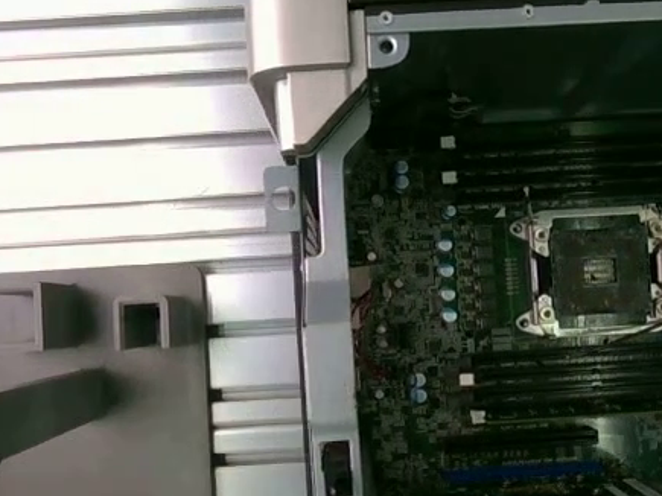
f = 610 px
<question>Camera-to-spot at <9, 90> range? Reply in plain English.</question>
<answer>The spot at <9, 90> is at a depth of 393 mm.</answer>
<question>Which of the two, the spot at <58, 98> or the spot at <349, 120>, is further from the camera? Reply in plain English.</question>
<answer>Between the spot at <58, 98> and the spot at <349, 120>, the object deeper in the scene is the spot at <58, 98>.</answer>
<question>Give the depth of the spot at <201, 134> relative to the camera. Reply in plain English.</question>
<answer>From the lens, the spot at <201, 134> is about 387 mm away.</answer>
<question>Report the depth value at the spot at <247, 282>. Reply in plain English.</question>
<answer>The spot at <247, 282> appears at a camera distance of 377 mm.</answer>
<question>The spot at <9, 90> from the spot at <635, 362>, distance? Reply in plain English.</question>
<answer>Measured in 3D, the distance from the spot at <9, 90> to the spot at <635, 362> is 419 mm.</answer>
